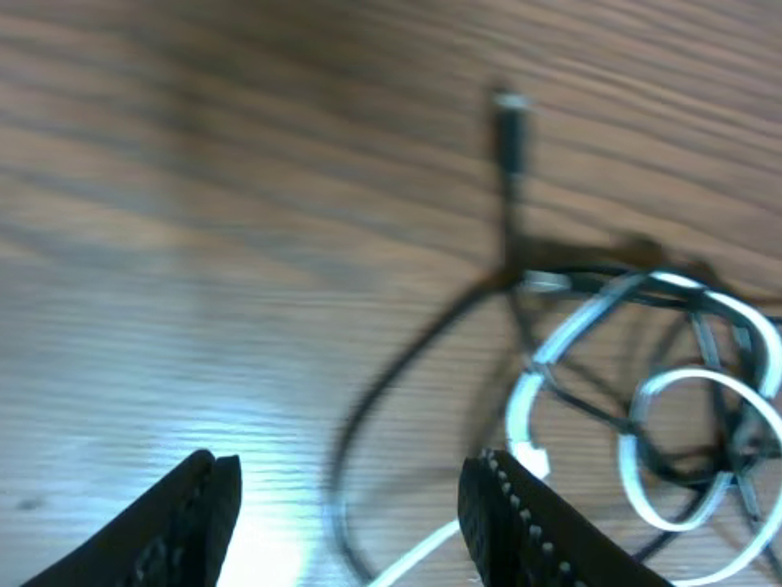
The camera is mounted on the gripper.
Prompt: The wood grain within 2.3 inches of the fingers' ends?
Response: nope

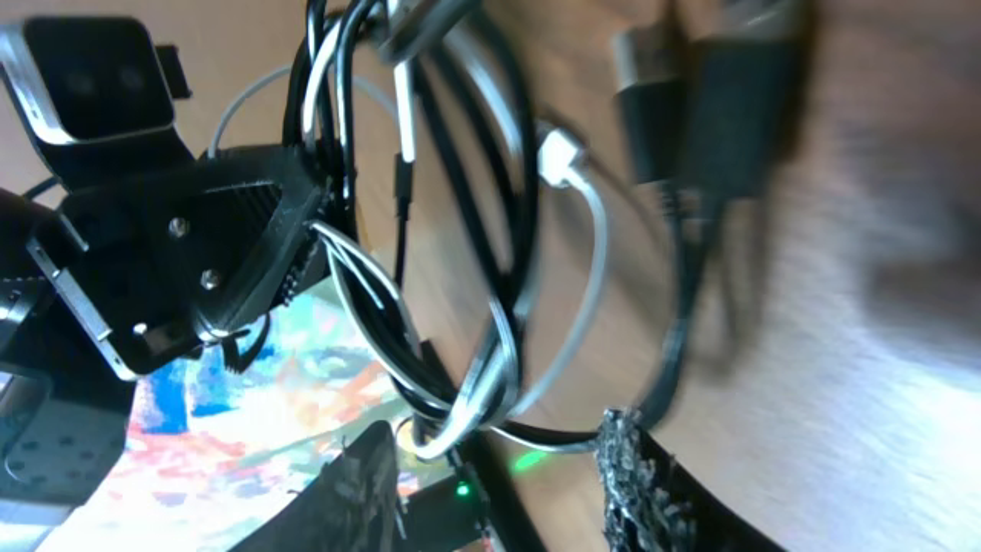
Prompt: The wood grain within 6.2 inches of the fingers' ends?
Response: yep

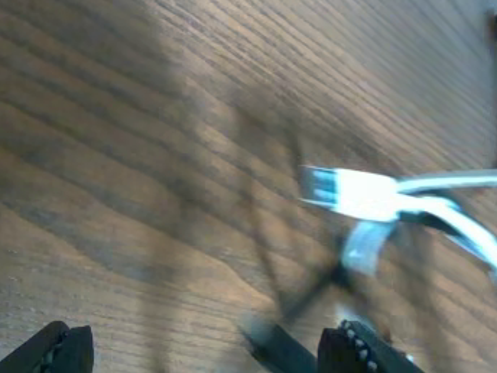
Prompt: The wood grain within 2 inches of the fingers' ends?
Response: nope

